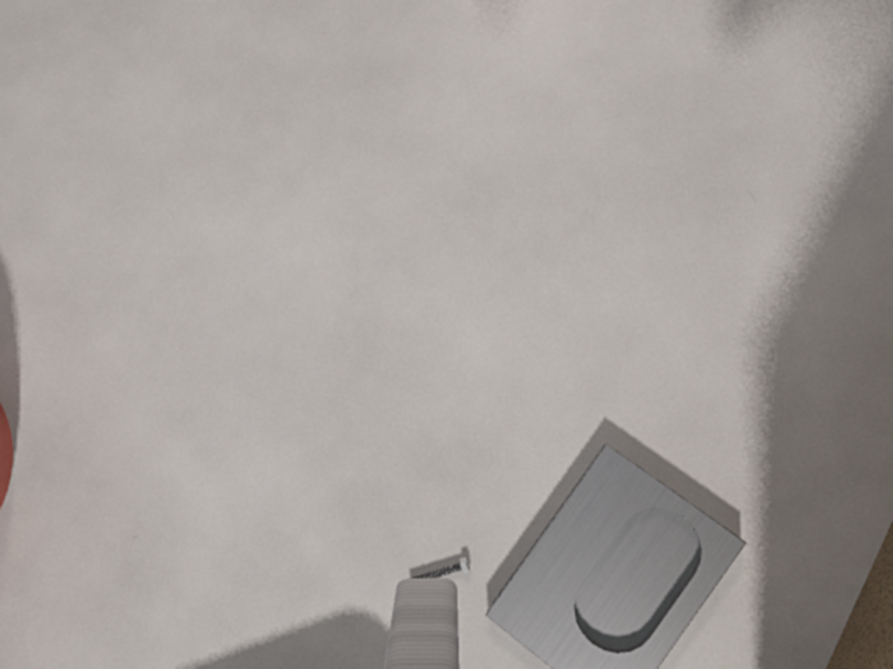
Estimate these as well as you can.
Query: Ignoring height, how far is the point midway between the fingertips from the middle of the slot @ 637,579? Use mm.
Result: 23mm
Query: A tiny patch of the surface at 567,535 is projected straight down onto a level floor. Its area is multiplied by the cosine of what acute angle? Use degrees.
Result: 0 degrees
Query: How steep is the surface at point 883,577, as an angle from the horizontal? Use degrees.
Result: 90 degrees
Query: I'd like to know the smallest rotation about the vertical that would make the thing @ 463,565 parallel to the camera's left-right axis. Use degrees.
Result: 18 degrees
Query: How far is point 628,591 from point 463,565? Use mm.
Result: 57mm
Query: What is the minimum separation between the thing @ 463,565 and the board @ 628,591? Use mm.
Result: 12mm
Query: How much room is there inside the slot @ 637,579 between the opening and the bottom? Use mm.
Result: 5mm
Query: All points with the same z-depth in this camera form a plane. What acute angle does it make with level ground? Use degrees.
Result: 12 degrees
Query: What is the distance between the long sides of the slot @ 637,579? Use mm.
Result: 27mm
